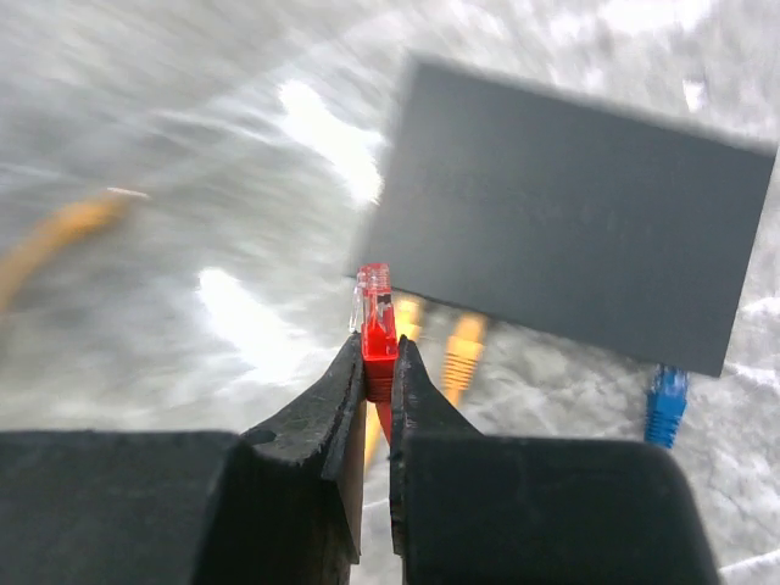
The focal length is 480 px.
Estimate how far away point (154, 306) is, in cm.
22.7
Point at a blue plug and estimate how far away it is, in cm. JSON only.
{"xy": [667, 402], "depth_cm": 20.2}
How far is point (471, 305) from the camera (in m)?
0.198
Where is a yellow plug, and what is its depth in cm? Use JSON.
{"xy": [464, 344], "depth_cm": 20.6}
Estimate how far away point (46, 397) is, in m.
0.226
